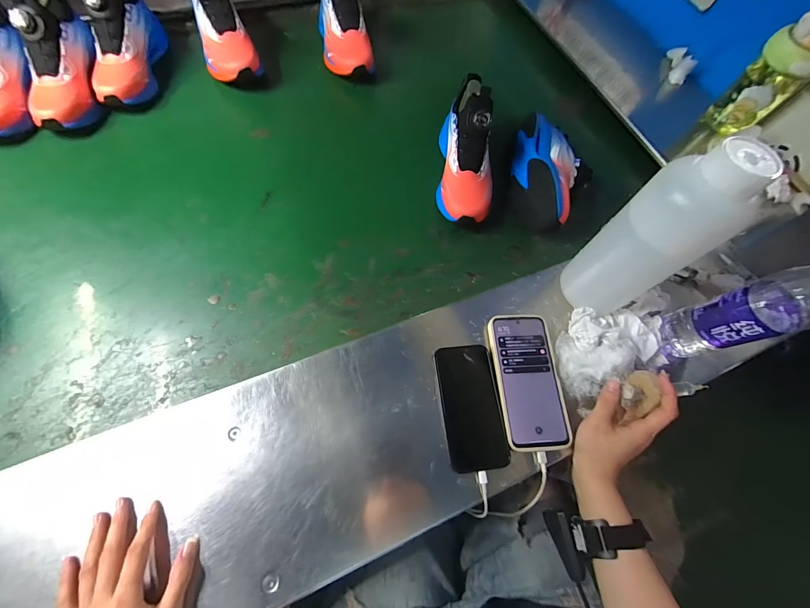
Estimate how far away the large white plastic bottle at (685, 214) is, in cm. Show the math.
Edge pixels: (561, 289), (777, 152)
Physical size across the view: about 30.0 cm
Apparent size = sqrt((777 - 561)^2 + (289 - 152)^2) = 256 px
Focal length: about 340 px
Depth = focal length * physical size / apparent size = 340 * 30.0 / 256 = 39.8 cm
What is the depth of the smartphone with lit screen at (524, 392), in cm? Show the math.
Edge pixels: (515, 315), (542, 451)
Physical size across the view: about 18.1 cm
Apparent size = sqrt((542 - 515)^2 + (451 - 315)^2) = 139 px
Depth = focal length * physical size / apparent size = 340 * 18.1 / 139 = 44.3 cm
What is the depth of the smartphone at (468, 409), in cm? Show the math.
Edge pixels: (461, 346), (485, 471)
Physical size across the view: about 16.0 cm
Apparent size = sqrt((485 - 461)^2 + (471 - 346)^2) = 127 px
Depth = focal length * physical size / apparent size = 340 * 16.0 / 127 = 42.8 cm
